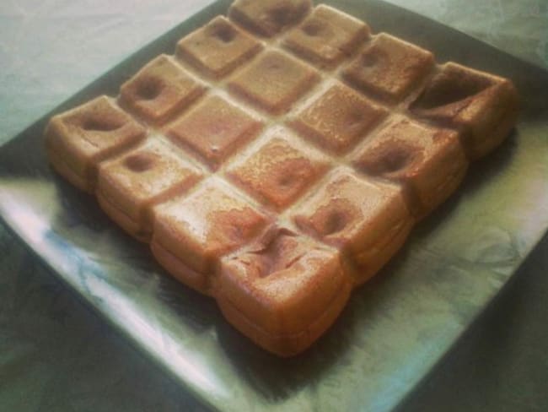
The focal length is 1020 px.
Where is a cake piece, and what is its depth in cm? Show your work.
Position in the image: (282, 291)
Opposite edges: (217, 298), (351, 281)
Apparent size = sqrt((351 - 217)^2 + (298 - 281)^2) = 135 px
True size: about 5.0 cm
Distance = focal length * true size / apparent size = 1020 * 5.0 / 135 = 37.8 cm
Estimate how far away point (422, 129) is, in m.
0.422
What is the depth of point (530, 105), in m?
0.448
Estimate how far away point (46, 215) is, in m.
0.425
